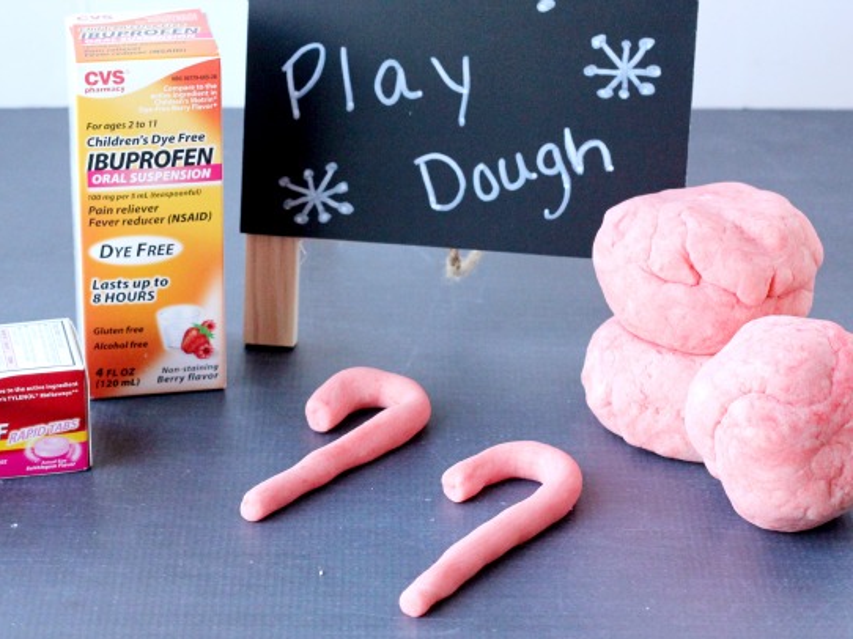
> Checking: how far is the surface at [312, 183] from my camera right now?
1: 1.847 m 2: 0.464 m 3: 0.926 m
3
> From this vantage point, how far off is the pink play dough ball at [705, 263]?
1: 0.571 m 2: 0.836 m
2
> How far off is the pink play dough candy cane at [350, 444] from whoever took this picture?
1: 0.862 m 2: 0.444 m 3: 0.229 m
1
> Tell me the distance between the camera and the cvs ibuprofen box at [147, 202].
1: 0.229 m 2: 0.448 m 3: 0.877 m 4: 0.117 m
3
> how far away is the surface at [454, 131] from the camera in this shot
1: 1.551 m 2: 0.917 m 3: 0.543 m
2
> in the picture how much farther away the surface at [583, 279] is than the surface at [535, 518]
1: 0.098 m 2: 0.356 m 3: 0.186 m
3
